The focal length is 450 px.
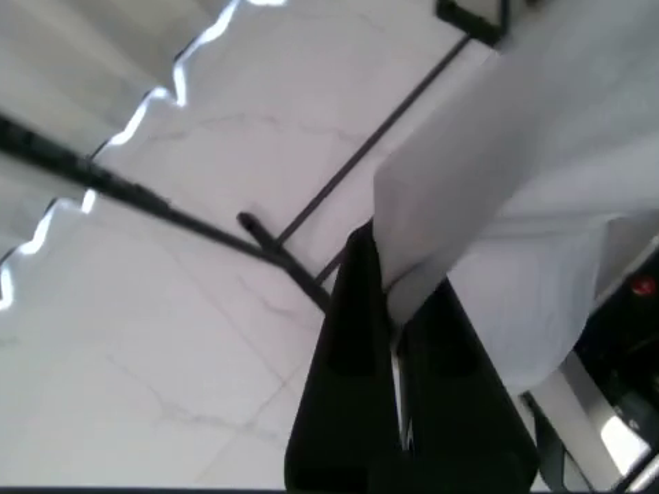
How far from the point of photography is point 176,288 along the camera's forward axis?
3.839 ft

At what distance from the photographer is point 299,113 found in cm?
117.3

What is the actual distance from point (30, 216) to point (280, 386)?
90.8cm

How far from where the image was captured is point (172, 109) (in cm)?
130.9

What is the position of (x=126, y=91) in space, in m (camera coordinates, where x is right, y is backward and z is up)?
(-0.568, -1.273, 0.438)

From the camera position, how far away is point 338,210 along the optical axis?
1074mm

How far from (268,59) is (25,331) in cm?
103.4

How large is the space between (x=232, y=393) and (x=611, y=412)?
767 mm

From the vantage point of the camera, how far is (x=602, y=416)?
60.5 centimetres

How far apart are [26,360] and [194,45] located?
3.322 feet

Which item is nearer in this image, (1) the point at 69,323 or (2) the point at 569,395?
(2) the point at 569,395

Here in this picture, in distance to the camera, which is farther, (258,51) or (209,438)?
(258,51)

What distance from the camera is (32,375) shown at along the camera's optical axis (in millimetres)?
1255

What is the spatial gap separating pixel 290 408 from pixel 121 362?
19.14 inches

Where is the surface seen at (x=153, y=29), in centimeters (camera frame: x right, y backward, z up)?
(-47.3, -121.4, 58.4)

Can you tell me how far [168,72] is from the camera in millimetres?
1288

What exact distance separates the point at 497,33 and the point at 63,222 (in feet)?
4.24

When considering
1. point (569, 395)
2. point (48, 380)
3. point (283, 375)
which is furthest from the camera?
point (48, 380)

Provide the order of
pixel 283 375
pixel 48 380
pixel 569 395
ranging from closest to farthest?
pixel 569 395
pixel 283 375
pixel 48 380

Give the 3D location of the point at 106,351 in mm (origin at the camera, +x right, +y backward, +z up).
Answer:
(-586, -1192, -276)

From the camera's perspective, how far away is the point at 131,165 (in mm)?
1308

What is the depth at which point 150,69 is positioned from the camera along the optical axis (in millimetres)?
1244
